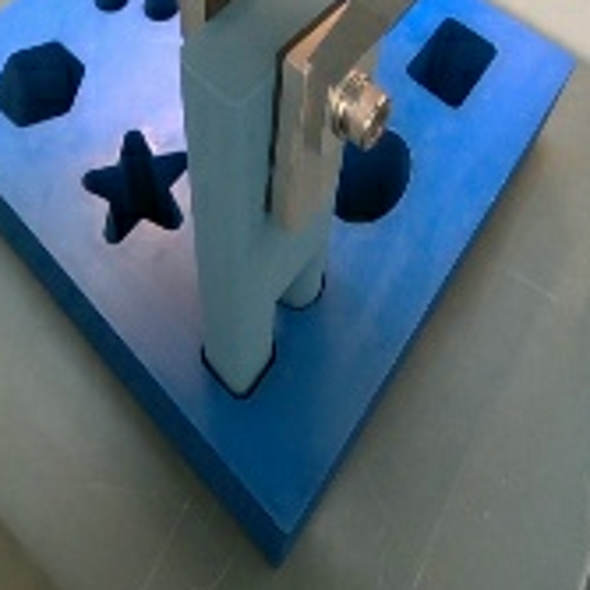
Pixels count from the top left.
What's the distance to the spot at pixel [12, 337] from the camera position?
about 0.246 m

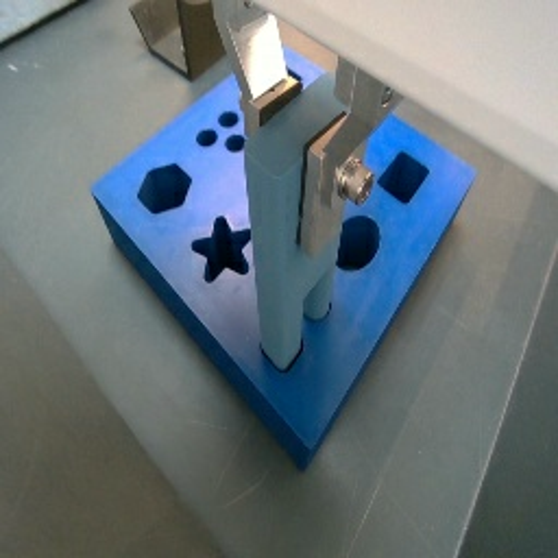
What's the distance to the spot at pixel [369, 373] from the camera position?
about 0.264 m

